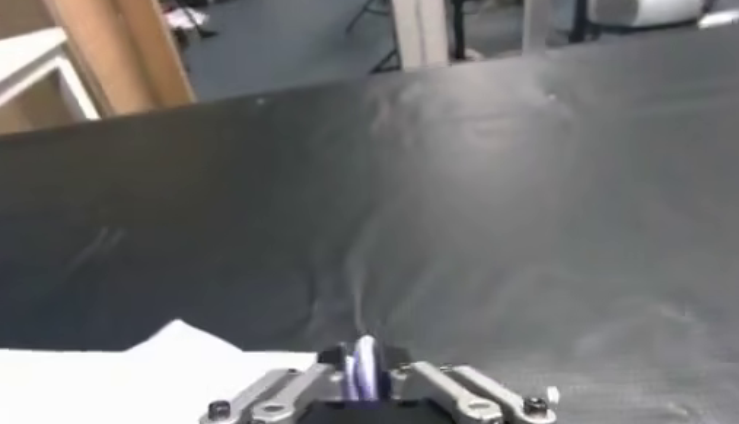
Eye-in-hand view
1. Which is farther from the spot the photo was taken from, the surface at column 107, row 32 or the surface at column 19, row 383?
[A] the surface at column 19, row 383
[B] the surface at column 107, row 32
B
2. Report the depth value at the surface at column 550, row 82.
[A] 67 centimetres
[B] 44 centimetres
B
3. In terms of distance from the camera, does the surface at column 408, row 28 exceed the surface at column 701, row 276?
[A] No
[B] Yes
B
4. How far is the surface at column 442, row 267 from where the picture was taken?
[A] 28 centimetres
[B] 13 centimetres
A
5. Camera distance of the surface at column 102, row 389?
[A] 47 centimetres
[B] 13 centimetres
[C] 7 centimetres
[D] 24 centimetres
D
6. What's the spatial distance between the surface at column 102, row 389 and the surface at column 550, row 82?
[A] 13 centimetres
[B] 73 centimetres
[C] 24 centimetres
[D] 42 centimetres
D
